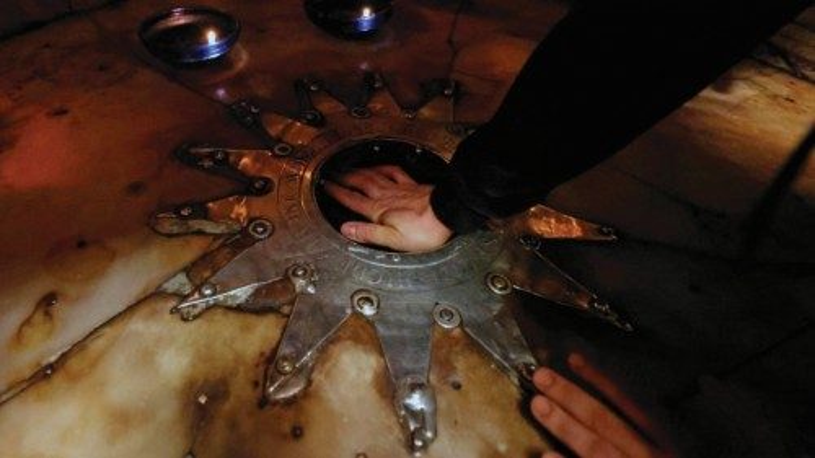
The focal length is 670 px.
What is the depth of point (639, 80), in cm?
49.2
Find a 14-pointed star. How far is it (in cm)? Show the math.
Position in the image: (354, 273)
Endpoints: (178, 158), (628, 328)
Span in pixels = √((628 - 178)² + (328 - 158)²) = 481 px
Actual span ≈ 52.1 cm
Distance = focal length × actual span / span in pixels = 670 × 52.1 / 481 = 72.6 cm
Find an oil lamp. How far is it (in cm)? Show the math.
Position in the image: (189, 35)
Endpoints: (139, 36), (238, 33)
Span in pixels = √((238 - 139)² + (36 - 33)²) = 99 px
Actual span ≈ 13.7 cm
Distance = focal length × actual span / span in pixels = 670 × 13.7 / 99 = 92.7 cm
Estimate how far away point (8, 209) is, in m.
0.727
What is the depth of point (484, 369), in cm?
67.8
